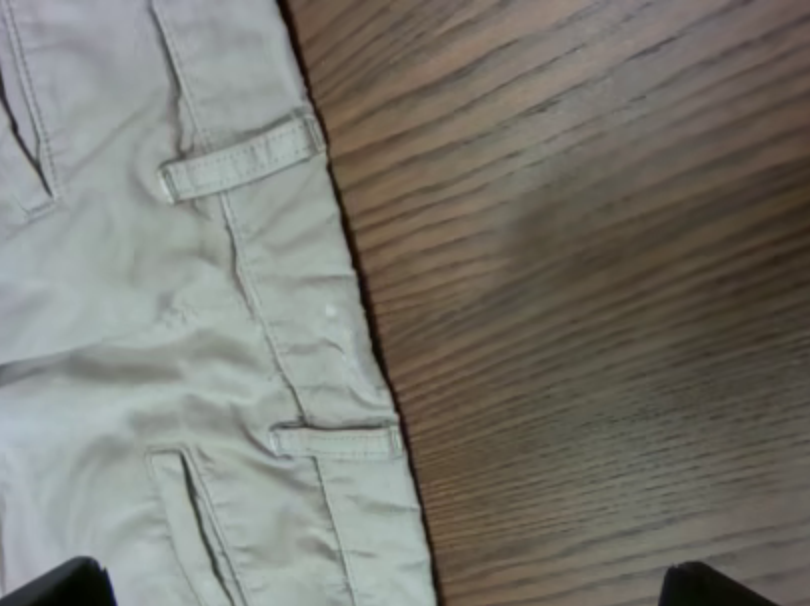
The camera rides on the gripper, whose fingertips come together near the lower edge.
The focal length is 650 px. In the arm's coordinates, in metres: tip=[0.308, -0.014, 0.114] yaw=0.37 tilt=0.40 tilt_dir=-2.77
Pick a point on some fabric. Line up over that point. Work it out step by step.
Fabric: pixel (153, 429)
Where the gripper would land: (544, 315)
Offset right in the picture ≈ -0.160 m
Offset up in the picture ≈ -0.074 m
Picture right, in the arm's axes = (cos(yaw), sin(yaw)) = (cos(0.37), sin(0.37)) = (0.932, 0.362)
Picture up, in the arm's axes = (-sin(yaw), cos(yaw)) = (-0.362, 0.932)
Move = offset right × picture right + offset up × picture up = -0.160 × (0.932, 0.362) + (-0.074) × (-0.362, 0.932) = (-0.122, -0.127) m
Goal = tip + move = (0.308, -0.014) + (-0.122, -0.127) = (0.186, -0.141) m
Length of the move = √((-0.122)² + (-0.127)²) = 0.176 m
Already lined up (within 0.02 m)? 0.176 ≥ 0.02, so no
